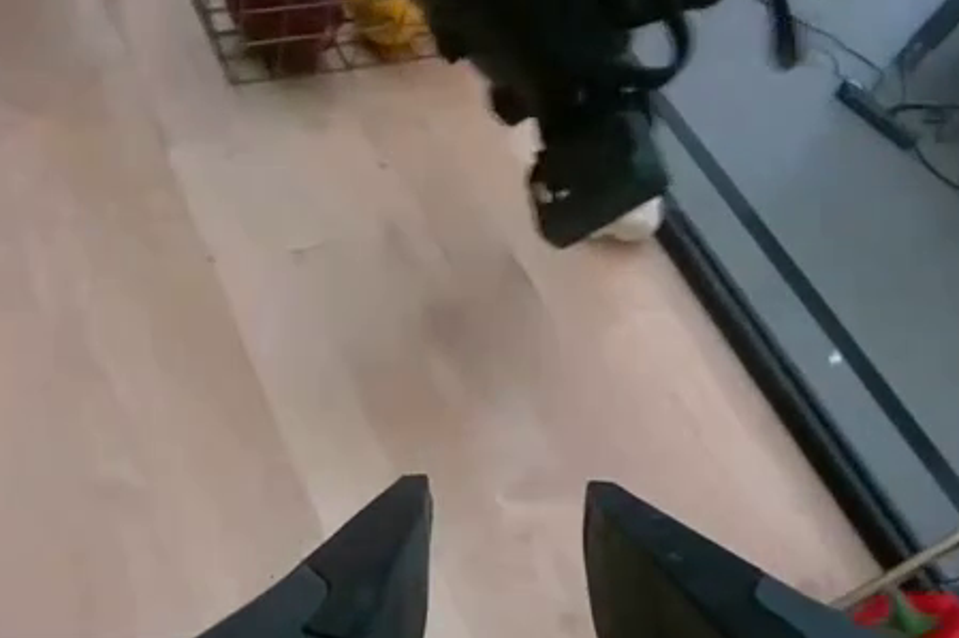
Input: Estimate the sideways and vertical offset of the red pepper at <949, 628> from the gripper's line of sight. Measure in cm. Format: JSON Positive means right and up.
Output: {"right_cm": 23.5, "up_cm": -17.5}
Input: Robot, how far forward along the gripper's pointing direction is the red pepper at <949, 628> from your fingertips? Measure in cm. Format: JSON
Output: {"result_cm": 17.8}
